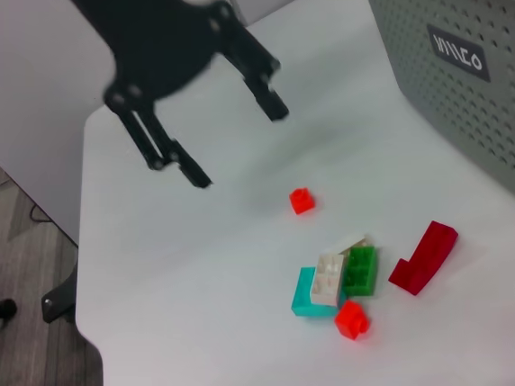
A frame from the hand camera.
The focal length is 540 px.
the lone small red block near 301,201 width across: 18 mm.
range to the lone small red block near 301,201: 409 mm.
